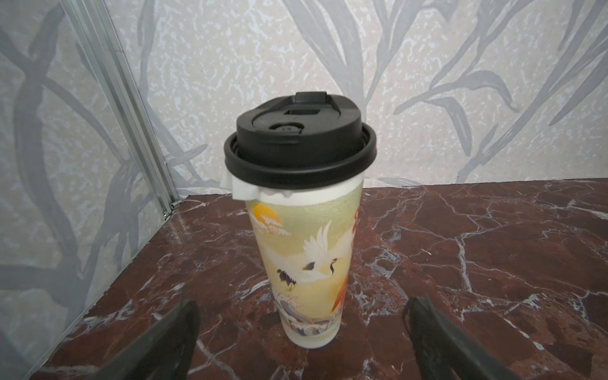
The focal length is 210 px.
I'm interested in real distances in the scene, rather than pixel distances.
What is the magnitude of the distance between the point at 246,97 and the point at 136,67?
0.177 m

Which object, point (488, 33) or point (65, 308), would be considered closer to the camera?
point (65, 308)

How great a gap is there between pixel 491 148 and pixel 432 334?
464mm

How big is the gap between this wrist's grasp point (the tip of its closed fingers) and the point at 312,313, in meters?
0.077

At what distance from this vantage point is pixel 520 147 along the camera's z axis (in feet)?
1.310

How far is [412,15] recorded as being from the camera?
1.026 ft

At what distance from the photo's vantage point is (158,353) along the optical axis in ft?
0.227

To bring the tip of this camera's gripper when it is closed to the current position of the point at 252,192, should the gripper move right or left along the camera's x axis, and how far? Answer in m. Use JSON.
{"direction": "left", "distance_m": 0.025}

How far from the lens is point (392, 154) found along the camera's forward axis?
16.14 inches

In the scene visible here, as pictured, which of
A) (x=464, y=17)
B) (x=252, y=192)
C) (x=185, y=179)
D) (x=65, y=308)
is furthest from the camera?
(x=185, y=179)

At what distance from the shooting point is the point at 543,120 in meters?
0.378

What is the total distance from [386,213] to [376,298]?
5.81 inches

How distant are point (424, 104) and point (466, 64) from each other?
0.254ft

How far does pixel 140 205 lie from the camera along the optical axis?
389mm

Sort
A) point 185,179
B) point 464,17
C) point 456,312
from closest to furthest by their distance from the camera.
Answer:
point 456,312
point 464,17
point 185,179

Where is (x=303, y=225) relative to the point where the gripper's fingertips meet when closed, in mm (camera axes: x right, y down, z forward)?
(0, -32, 18)

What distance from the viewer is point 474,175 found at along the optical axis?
0.424 m

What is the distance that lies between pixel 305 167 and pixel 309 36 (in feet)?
1.012

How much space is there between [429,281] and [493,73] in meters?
0.340

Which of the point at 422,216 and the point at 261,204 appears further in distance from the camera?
the point at 422,216

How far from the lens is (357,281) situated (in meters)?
0.245

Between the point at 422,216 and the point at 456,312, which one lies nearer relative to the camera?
the point at 456,312

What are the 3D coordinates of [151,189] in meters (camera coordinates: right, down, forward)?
(-0.289, 0.001, 0.408)

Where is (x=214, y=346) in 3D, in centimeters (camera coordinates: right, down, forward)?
(-8.2, 13.7, 19.8)

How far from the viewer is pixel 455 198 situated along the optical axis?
14.37 inches

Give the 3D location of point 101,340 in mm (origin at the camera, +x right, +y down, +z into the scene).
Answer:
(-196, 139, 208)

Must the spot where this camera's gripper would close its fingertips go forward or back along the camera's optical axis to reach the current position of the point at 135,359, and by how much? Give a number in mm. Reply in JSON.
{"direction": "back", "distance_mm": 33}
